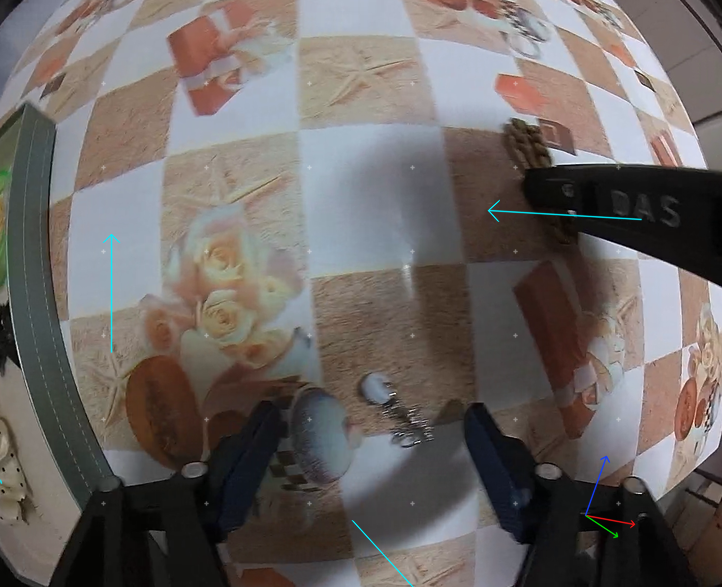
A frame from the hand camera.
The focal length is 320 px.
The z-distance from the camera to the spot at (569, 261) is 127mm.
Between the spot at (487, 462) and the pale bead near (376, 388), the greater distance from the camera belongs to the pale bead near (376, 388).
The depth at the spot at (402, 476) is 115mm.
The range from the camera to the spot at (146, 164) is 114mm.
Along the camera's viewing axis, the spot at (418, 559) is 112mm out.
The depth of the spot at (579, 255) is 128mm.
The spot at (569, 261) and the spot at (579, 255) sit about 8mm from each other.
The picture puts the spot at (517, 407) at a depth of 121mm.
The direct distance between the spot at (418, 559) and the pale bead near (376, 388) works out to 93mm.
